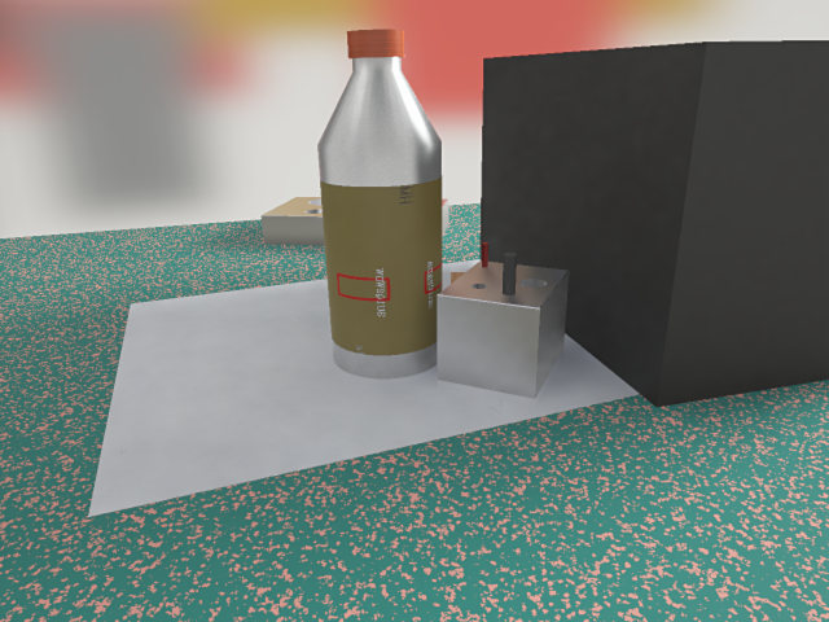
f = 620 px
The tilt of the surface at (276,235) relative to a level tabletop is 90 deg.
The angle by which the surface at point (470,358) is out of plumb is 0 deg.
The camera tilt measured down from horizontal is 21 deg.
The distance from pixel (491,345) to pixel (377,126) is 13 centimeters.
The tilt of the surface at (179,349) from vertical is 90 deg.
